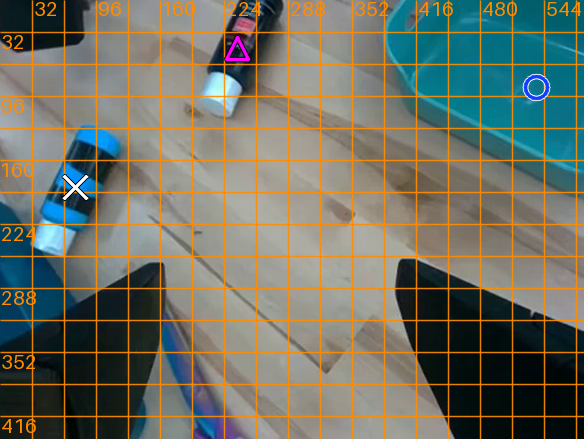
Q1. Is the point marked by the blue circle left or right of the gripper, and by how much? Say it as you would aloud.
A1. Right: sixteen centimetres

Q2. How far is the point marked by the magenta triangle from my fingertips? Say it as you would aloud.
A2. Twenty-four centimetres

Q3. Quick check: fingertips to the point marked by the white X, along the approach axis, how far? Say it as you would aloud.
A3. Twenty centimetres

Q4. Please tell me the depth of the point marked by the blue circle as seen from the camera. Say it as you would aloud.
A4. Twenty-five centimetres

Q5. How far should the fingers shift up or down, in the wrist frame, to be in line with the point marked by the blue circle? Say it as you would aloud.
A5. Up: four centimetres

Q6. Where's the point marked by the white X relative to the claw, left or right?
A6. Left

